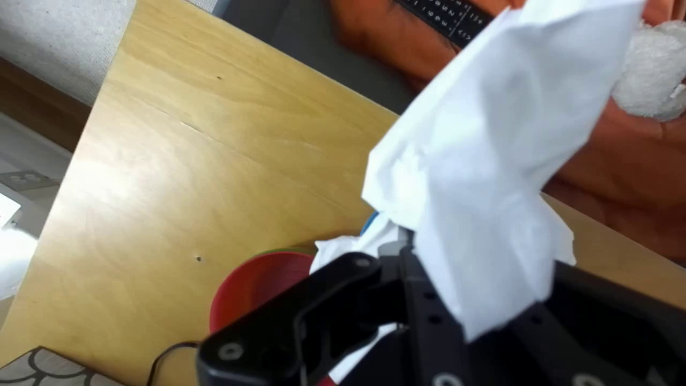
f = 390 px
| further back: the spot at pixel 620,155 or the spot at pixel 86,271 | The spot at pixel 620,155 |
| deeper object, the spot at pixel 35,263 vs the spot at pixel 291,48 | The spot at pixel 291,48 |
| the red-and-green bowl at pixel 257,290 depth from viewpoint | 34.2 cm |
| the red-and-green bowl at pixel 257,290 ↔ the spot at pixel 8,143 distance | 113.2 cm |
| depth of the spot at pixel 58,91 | 116.7 cm |
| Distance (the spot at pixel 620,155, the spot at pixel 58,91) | 139.9 cm |
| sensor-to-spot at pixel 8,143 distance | 106.8 cm |
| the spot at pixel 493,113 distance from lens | 10.9 cm |
